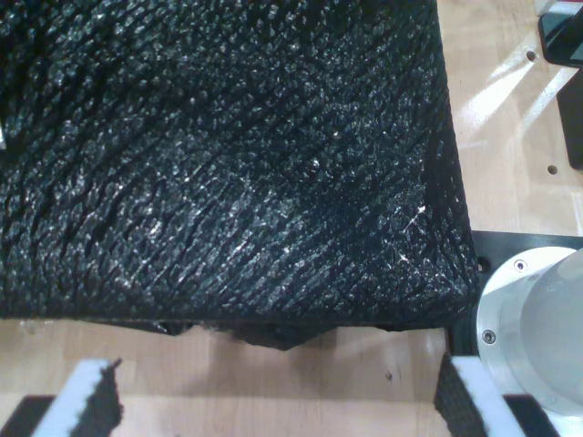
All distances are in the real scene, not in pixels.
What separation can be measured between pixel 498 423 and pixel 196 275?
178mm

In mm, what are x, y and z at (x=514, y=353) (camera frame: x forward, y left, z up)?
(334, -132, -78)

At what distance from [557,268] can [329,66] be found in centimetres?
18.7

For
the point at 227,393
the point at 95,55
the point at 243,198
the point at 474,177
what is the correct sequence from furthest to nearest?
the point at 474,177 > the point at 227,393 > the point at 95,55 > the point at 243,198

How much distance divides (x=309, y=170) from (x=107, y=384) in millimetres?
182

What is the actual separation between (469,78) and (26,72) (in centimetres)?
30.9

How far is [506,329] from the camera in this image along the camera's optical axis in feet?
1.14

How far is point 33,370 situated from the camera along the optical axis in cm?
32.6

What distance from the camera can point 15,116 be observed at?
282mm

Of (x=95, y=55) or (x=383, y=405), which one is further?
(x=383, y=405)

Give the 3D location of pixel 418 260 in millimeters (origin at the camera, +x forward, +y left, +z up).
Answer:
(272, -62, -19)

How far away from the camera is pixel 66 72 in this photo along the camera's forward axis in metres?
0.30

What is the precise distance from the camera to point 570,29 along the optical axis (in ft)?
1.41

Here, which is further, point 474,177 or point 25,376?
point 474,177

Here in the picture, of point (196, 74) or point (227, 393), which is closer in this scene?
point (196, 74)

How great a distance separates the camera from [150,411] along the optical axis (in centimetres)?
32.6

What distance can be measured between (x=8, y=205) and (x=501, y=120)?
1.106 feet

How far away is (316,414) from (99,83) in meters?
0.23

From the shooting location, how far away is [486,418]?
102 mm

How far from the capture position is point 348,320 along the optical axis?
26.5 centimetres

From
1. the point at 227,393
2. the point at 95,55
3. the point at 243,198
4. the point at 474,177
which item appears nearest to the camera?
the point at 243,198

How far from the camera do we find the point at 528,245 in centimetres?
38.3

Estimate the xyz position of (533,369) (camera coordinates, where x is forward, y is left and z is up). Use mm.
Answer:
(315, -135, -82)
